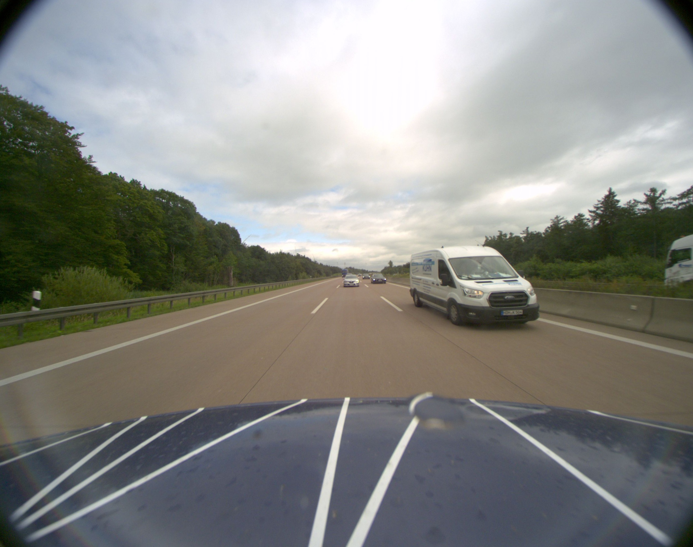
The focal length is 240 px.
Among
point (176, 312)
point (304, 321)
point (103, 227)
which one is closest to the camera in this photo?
point (304, 321)

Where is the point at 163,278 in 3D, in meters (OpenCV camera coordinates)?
(-41.48, 0.46, 54.83)

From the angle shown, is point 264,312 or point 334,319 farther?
point 264,312

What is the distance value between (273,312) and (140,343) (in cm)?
519

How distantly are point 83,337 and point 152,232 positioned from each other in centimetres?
5591

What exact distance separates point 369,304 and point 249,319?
6074mm

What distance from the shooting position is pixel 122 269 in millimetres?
28685

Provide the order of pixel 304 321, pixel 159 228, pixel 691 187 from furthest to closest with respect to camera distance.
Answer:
pixel 691 187 > pixel 159 228 > pixel 304 321

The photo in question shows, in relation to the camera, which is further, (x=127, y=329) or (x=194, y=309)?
(x=194, y=309)

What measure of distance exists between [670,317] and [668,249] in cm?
8168

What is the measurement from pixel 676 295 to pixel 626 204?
10923 centimetres

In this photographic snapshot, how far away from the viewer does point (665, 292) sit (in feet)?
20.1

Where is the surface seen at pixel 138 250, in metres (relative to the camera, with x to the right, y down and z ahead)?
(-45.41, -5.57, 52.71)

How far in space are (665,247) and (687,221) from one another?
14322 mm

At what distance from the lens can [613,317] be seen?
622cm

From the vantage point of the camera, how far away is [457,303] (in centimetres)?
958

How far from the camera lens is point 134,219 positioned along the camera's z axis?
5198cm

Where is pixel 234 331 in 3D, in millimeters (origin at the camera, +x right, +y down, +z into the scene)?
(-3463, 1695, 7425)

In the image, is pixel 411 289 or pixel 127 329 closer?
pixel 127 329

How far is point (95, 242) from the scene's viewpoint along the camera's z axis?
26999 millimetres

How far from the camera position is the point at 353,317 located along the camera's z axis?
29.9 feet

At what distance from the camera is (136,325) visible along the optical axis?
8928 mm

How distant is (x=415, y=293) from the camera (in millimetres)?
10781
